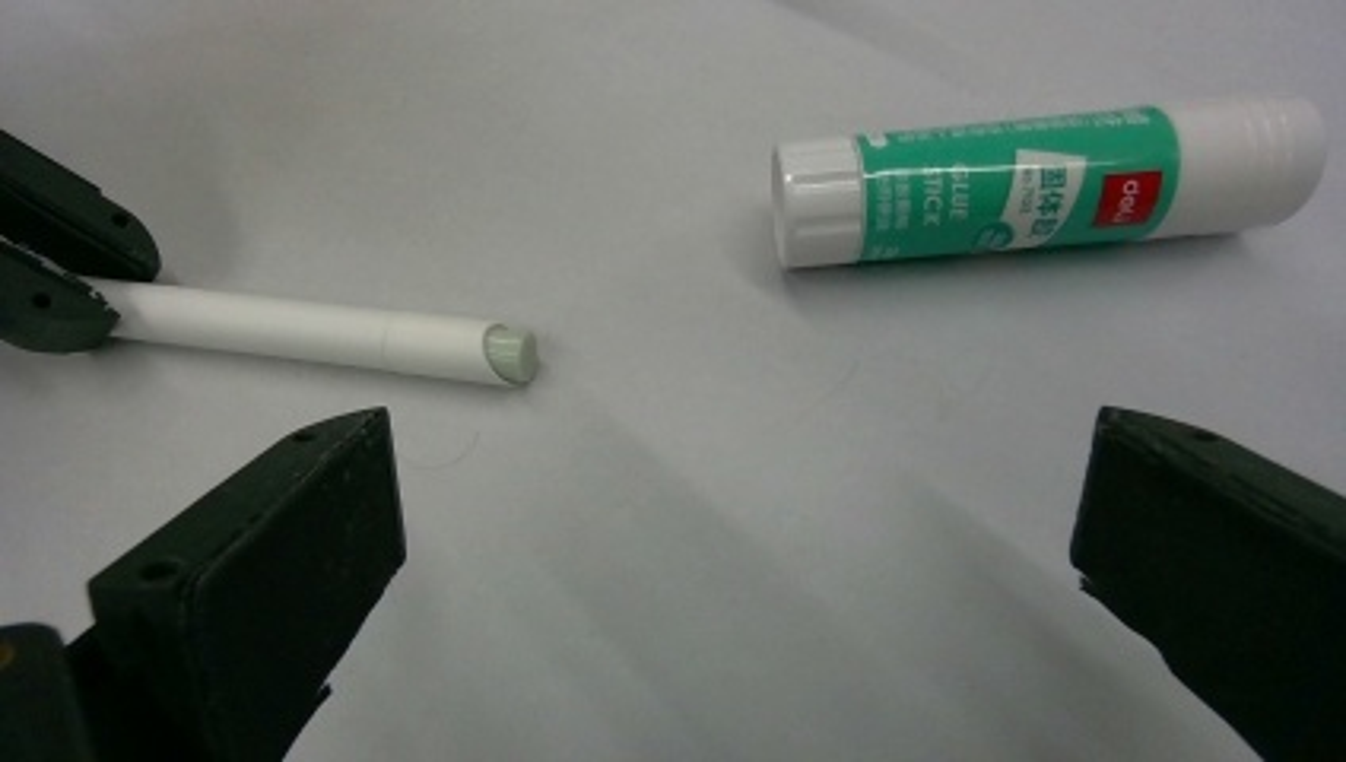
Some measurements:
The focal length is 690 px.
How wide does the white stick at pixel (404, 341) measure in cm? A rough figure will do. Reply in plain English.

Best guess: 1 centimetre.

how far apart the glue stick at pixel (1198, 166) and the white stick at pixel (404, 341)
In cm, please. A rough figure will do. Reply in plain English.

Around 15 centimetres, point to point.

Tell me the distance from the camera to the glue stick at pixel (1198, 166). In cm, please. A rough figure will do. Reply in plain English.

It's 12 centimetres away.

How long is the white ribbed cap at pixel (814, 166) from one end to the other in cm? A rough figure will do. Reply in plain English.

I'd say 2 centimetres.

